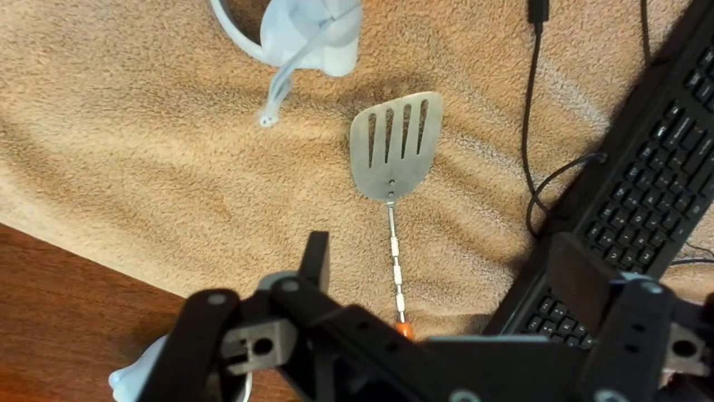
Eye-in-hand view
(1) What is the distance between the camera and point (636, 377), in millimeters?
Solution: ~74 millimeters
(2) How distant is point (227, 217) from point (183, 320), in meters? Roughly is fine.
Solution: ~0.23 meters
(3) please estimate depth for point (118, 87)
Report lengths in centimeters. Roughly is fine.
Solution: ~27 centimeters
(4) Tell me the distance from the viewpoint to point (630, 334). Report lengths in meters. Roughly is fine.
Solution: ~0.09 meters
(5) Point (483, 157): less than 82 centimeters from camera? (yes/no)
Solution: yes
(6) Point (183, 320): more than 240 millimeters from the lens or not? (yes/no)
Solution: no
